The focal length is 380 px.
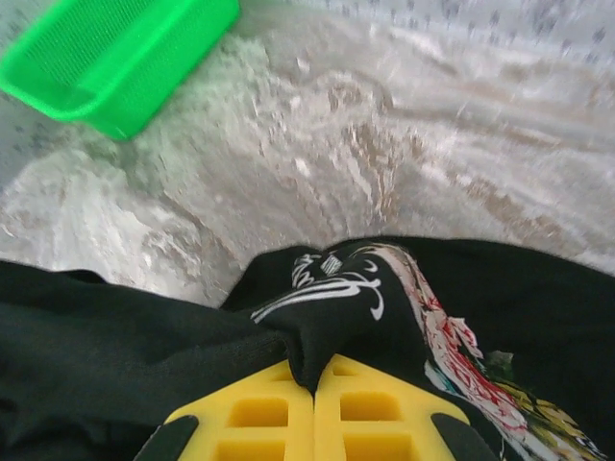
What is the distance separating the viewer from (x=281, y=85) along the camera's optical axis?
533 mm

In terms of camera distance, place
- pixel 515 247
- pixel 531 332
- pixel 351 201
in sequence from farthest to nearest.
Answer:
pixel 351 201 > pixel 515 247 > pixel 531 332

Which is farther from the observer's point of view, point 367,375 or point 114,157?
point 114,157

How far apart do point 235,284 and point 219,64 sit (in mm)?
373

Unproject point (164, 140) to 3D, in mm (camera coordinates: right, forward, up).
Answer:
(-210, 544, 132)

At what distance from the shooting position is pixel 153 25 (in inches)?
26.83

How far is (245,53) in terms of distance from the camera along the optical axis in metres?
0.583

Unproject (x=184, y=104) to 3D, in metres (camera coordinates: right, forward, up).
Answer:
(-0.188, 0.567, 0.193)

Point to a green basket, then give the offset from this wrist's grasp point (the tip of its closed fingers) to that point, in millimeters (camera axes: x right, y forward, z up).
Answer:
(116, 58), offset (-348, 578, 348)

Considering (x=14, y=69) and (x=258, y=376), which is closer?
(x=258, y=376)

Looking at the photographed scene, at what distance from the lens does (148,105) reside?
1.792 feet

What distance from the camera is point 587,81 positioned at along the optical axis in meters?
0.418

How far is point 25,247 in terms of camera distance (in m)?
0.525

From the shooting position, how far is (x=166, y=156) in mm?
531

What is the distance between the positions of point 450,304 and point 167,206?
0.363 meters

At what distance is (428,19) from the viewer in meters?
0.519

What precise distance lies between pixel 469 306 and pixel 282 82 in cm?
39.0

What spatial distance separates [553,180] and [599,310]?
139mm
